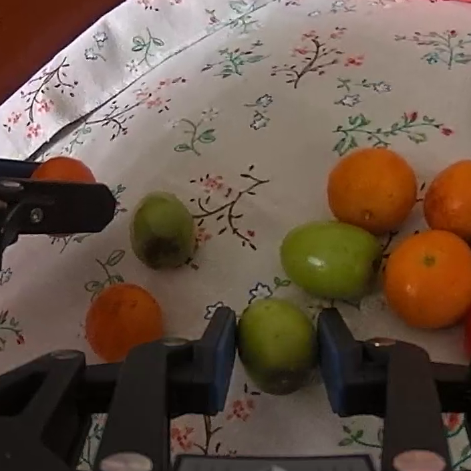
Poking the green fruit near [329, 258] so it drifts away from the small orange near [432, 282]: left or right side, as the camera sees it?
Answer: right
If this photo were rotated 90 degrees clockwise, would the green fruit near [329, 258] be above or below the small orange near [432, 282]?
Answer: above
